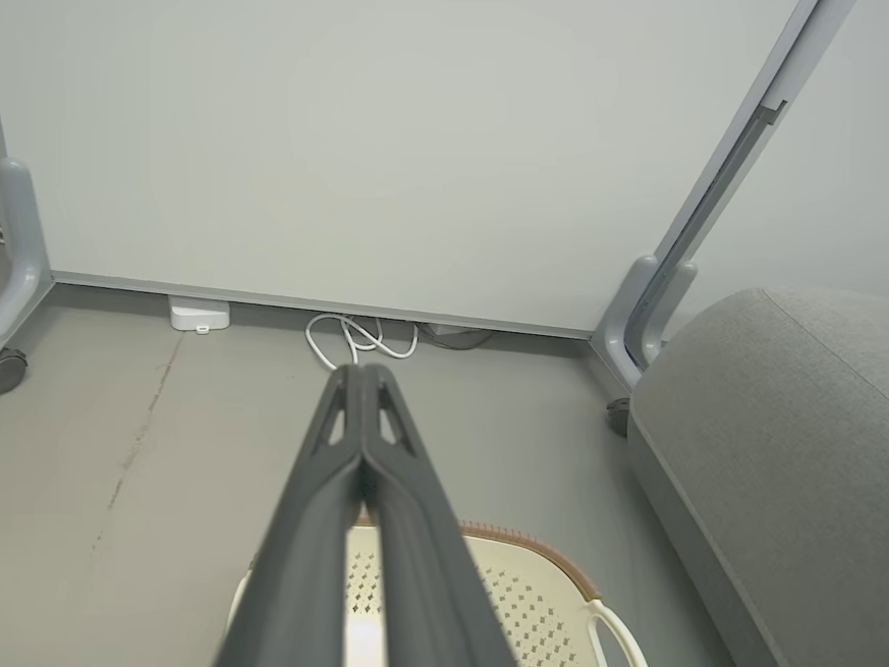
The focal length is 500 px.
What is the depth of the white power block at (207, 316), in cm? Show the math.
Actual size ≈ 9.1 cm
Opposite edges: (170, 312), (229, 319)
Size in the image = √((229 - 170)² + (319 - 312)²) = 59 px
Depth = focal length · actual size / size in the image = 500 · 9.1 / 59 = 77.1 cm
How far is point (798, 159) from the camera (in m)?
0.714
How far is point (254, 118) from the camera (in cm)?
62.0
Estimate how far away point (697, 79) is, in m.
0.637
